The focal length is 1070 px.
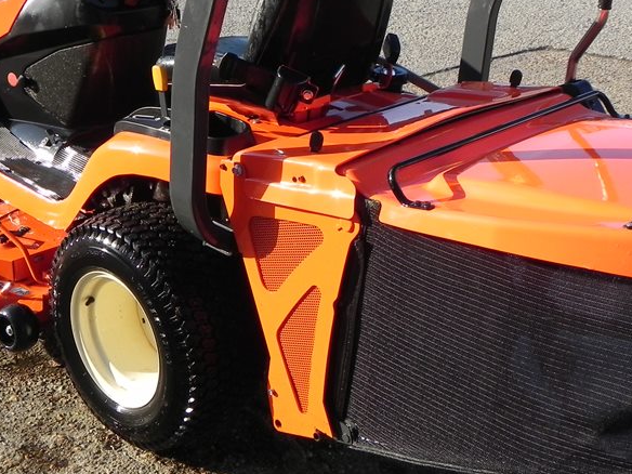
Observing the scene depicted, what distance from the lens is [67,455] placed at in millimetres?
2871

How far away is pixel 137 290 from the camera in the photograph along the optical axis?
262 centimetres

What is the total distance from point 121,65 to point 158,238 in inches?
42.4

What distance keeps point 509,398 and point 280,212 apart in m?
0.65

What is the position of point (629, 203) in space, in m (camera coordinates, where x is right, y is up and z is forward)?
(0.62, 0.07, 2.10)

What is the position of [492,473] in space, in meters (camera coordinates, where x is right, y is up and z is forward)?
(0.37, -0.50, 2.26)

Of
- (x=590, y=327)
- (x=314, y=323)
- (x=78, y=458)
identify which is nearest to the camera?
(x=590, y=327)

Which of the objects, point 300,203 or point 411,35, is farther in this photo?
point 411,35

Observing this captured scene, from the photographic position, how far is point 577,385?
6.89 feet

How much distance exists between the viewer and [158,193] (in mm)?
2828

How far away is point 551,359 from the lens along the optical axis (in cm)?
211

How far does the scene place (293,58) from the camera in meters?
2.78

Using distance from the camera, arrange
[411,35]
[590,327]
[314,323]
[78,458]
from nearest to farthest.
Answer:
[590,327]
[314,323]
[78,458]
[411,35]

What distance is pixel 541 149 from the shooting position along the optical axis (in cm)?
247

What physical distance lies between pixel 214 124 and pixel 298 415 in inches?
28.7

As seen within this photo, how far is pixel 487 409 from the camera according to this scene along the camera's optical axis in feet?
7.30

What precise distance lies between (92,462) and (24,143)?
1.20m

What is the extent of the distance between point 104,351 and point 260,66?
34.8 inches

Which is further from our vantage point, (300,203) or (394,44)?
(394,44)

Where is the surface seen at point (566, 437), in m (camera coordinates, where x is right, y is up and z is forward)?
(0.50, -0.40, 2.15)

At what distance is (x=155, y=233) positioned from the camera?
263cm

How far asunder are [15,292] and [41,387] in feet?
0.95

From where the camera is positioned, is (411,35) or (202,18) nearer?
(202,18)
